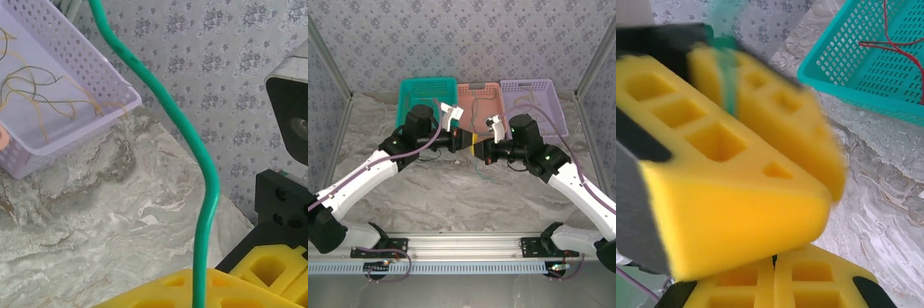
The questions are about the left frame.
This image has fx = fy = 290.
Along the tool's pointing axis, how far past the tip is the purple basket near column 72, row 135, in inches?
Still 12.0 in.

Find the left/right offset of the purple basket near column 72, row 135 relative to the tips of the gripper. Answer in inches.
6.6 in to the left, approximately.

